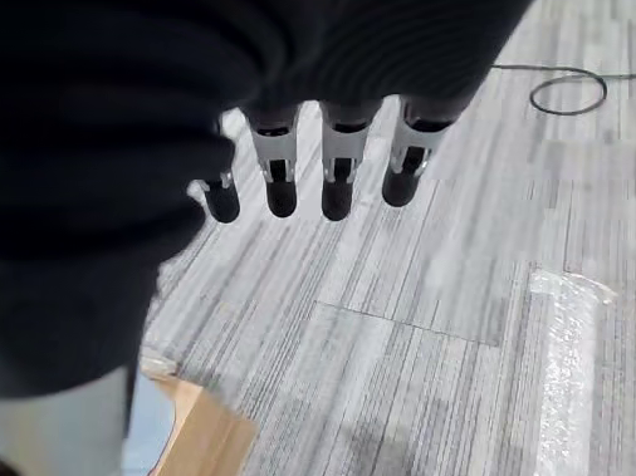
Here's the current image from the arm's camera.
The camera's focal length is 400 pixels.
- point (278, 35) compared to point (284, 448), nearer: point (278, 35)
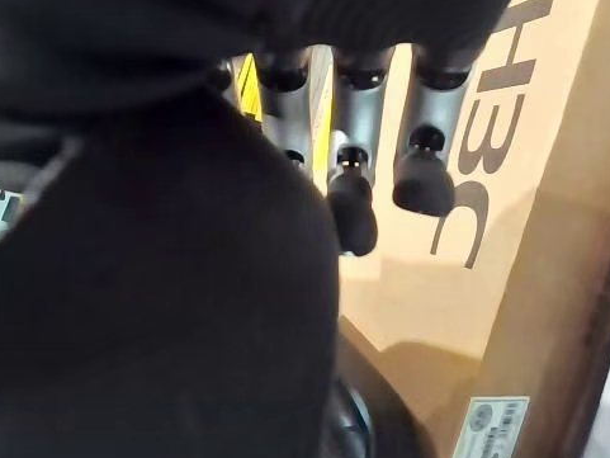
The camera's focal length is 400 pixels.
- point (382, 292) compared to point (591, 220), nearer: point (591, 220)
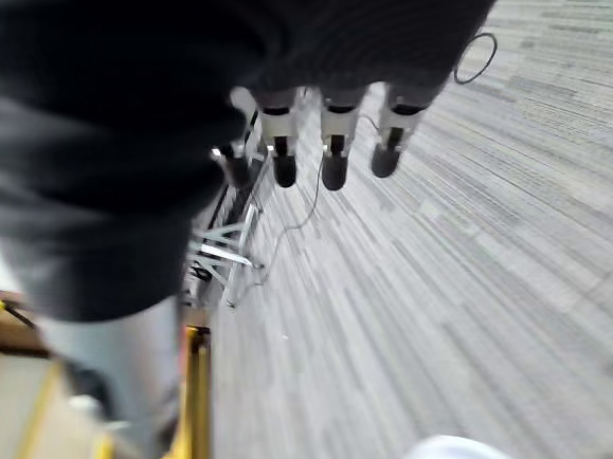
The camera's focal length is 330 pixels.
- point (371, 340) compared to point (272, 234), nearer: point (371, 340)
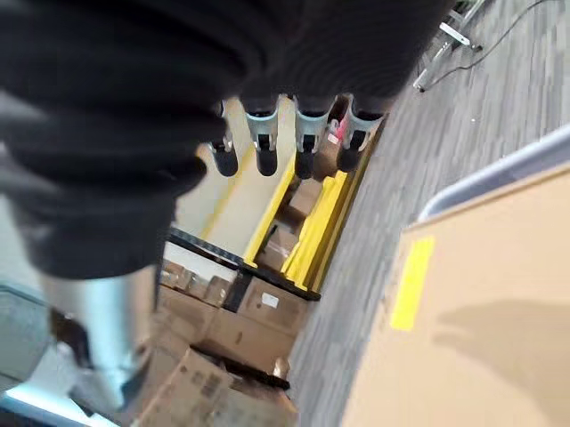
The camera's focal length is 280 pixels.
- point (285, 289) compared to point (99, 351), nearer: point (99, 351)
